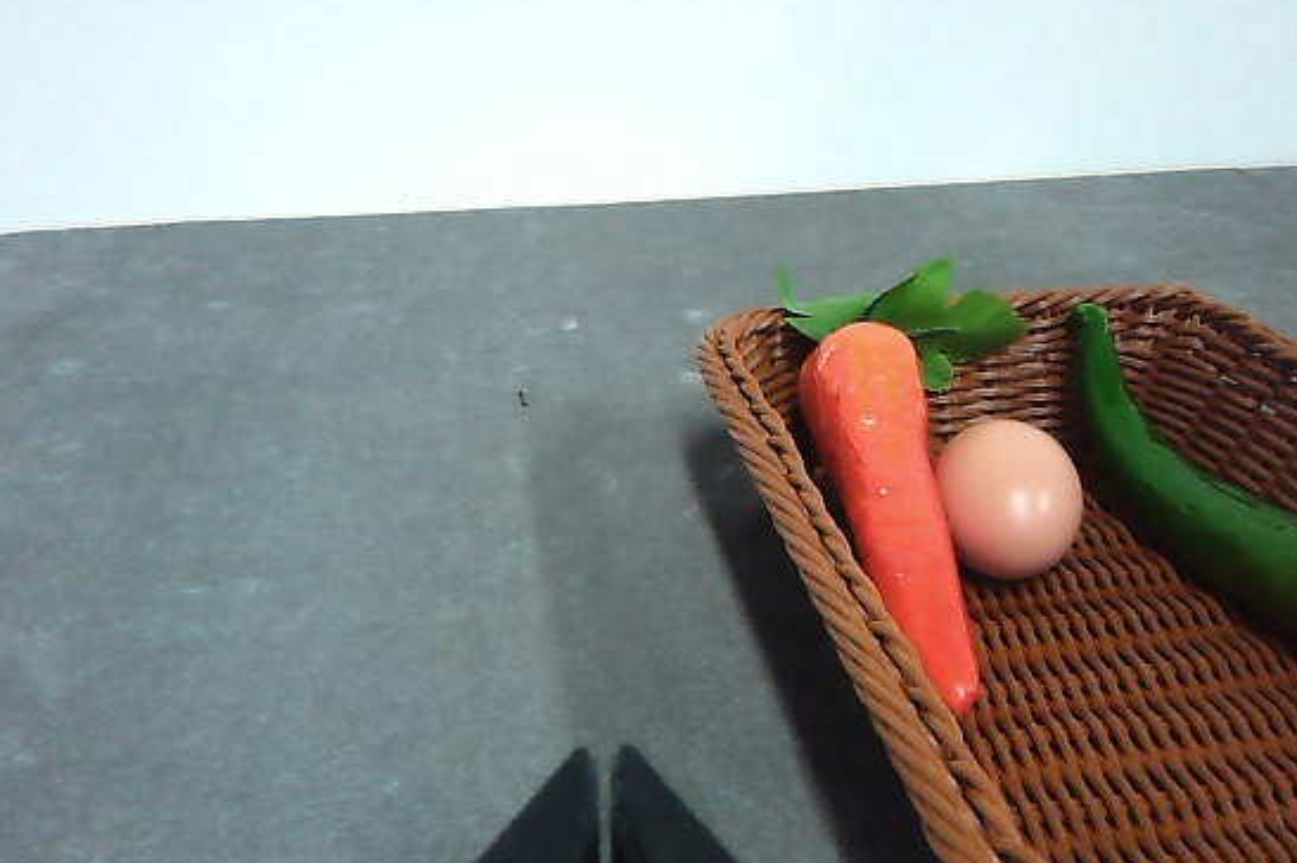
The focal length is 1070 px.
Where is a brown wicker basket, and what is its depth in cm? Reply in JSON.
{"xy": [1134, 807], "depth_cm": 26.0}
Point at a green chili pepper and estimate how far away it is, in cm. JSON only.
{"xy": [1243, 546], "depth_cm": 31.0}
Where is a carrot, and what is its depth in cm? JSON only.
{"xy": [859, 380], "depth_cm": 34.1}
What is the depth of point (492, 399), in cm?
48.1
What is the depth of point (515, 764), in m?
0.293
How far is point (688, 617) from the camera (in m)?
0.345
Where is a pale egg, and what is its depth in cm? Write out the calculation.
Pixel: (1011, 494)
Endpoints: (991, 421), (1034, 572)
Apparent span = √((1034 - 991)² + (572 - 421)²) = 157 px
Actual span ≈ 5.0 cm
Depth = focal length × actual span / apparent span = 1070 × 5.0 / 157 = 34.1 cm
